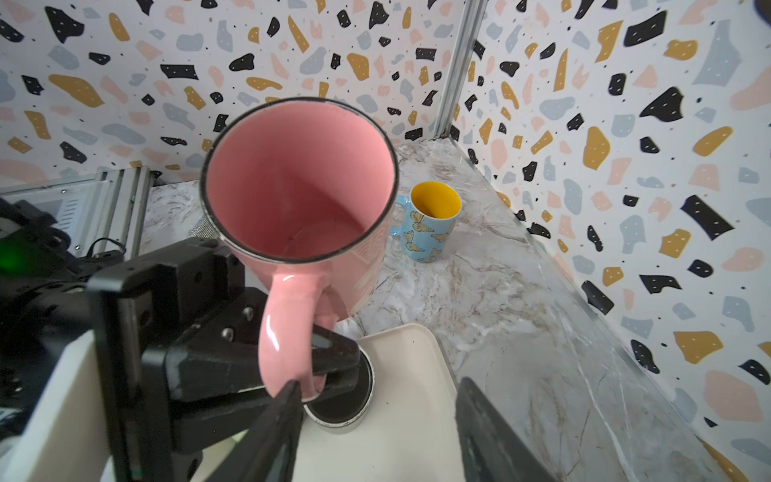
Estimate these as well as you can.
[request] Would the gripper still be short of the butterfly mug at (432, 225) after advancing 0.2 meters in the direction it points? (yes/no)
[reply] Yes
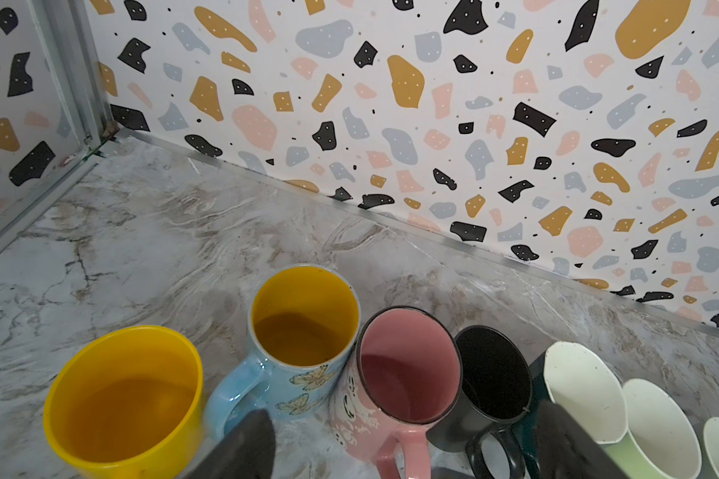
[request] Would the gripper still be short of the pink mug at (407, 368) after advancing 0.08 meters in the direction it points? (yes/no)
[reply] Yes
